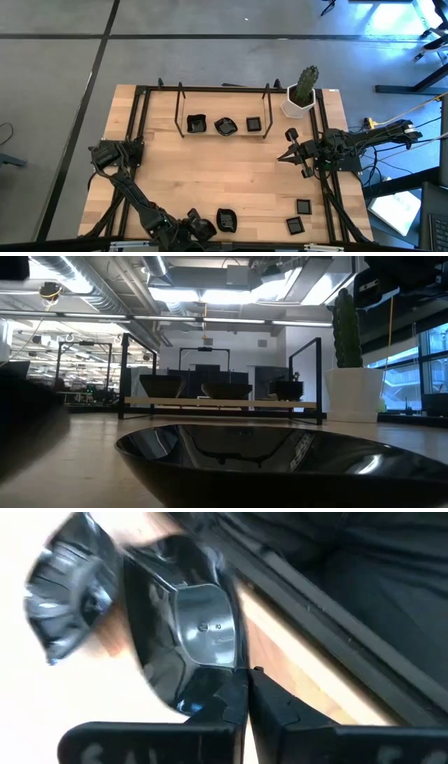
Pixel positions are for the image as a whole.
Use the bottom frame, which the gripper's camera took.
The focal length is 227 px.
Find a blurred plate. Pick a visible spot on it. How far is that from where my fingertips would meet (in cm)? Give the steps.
Where the fingertips would meet: pixel (247, 680), depth ≈ 11.0 cm
Blurred plate: pixel (70, 595), depth ≈ 14.6 cm
Ahead = object depth - fingertip depth = 14.6 - 11.0 = 3.6 cm
Right of the fingertips ≈ -11.1 cm
Down from the fingertips ≈ -4.8 cm
Straight-line distance = √(ahead² + right² + down²) = √(3.6² + (-11.1)² + (-4.8)²) = 12.6 cm
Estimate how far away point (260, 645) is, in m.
0.125
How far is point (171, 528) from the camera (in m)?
0.155
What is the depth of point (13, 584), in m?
0.203
